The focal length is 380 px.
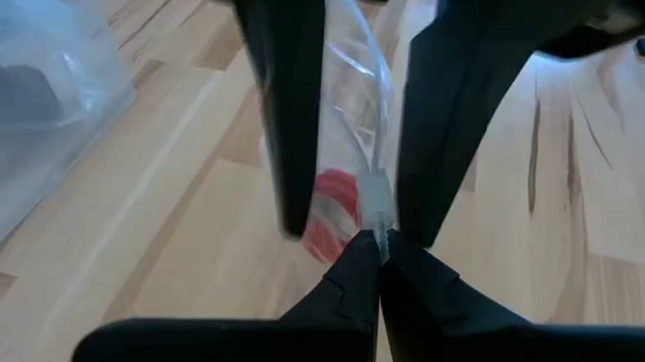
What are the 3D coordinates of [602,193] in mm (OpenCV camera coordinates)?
(234, 10, 305)

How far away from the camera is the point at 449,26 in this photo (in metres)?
0.107

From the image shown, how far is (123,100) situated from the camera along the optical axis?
363 millimetres

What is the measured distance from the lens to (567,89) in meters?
0.378

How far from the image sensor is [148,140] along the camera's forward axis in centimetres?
34.2

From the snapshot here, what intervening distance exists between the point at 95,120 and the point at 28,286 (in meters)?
0.149

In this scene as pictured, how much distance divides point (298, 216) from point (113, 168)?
0.953ft

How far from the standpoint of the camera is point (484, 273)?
0.267 m

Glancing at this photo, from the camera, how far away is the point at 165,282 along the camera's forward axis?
26.7cm

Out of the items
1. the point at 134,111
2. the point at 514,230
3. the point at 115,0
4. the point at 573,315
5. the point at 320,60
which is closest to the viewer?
the point at 320,60

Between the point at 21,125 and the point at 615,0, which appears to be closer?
the point at 615,0

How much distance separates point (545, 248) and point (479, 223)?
51 mm

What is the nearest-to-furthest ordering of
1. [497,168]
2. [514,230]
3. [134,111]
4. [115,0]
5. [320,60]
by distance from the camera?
1. [320,60]
2. [514,230]
3. [497,168]
4. [134,111]
5. [115,0]

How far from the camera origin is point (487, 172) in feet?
1.046

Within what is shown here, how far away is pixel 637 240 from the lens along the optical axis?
28.0cm

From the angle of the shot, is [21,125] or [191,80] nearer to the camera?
[21,125]

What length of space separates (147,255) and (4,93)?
15.7 centimetres

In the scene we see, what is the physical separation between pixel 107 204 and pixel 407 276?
0.298 meters

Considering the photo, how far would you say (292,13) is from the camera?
8.1cm

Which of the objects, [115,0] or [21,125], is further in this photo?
[115,0]

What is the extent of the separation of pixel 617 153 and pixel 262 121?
326mm

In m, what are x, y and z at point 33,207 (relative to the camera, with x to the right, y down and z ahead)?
(-0.230, 0.021, 0.303)

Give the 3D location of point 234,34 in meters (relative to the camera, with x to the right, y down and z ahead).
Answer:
(-0.101, -0.169, 0.435)
